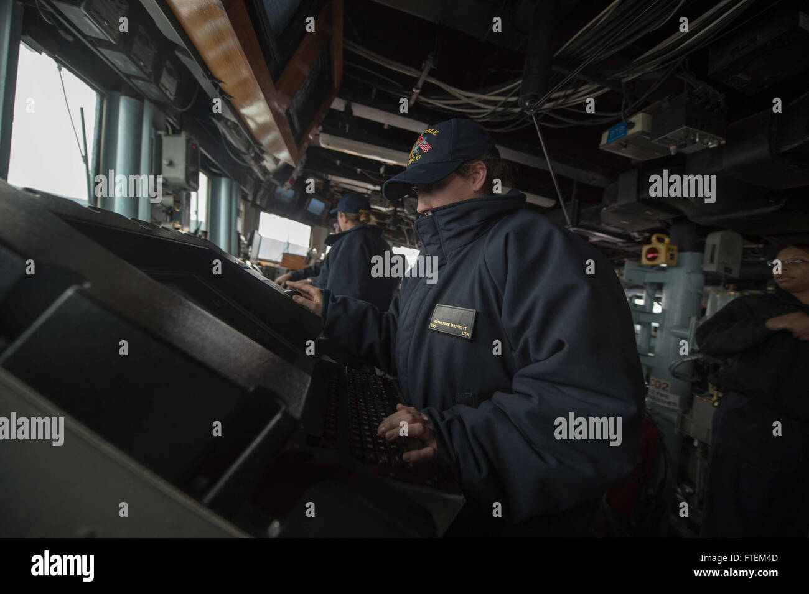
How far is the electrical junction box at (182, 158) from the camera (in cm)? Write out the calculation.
Opposite edges: (181, 133), (181, 189)
Real size ≈ 36.0 cm
Apparent size = 189 − 133 = 56 px
Focal length ≈ 370 px
Depth = focal length × real size / apparent size = 370 × 36.0 / 56 = 237.9 cm
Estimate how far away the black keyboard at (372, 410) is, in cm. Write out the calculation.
Opposite edges: (365, 369), (381, 469)
Real size ≈ 24.2 cm
Apparent size = √((381 − 365)² + (469 − 369)²) = 101 px
Depth = focal length × real size / apparent size = 370 × 24.2 / 101 = 88.7 cm
